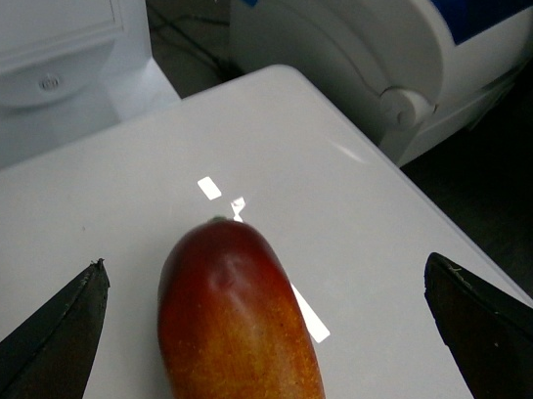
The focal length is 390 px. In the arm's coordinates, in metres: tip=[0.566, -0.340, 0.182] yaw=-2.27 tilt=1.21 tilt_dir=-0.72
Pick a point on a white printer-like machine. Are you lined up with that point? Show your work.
White printer-like machine: pixel (410, 28)
Where the gripper would land if lowered straight down: (248, 335)
Offset right in the image ≈ 0.107 m
Offset up in the image ≈ 0.176 m
Image right, in the arm's axes = (cos(yaw), sin(yaw)) = (cos(-2.27), sin(-2.27)) = (-0.644, -0.765)
Image up, in the arm's axes = (-sin(yaw), cos(yaw)) = (0.765, -0.644)
Move = offset right · image right + offset up · image up = 0.107 · (-0.644, -0.765) + 0.176 · (0.765, -0.644) = (0.066, -0.195) m
New position = tip + move = (0.566, -0.340) + (0.066, -0.195) = (0.632, -0.535) m
Length of the move = √(0.066² + (-0.195)²) = 0.206 m
Lined up (within 0.02 m)? 0.206 ≥ 0.02, so no
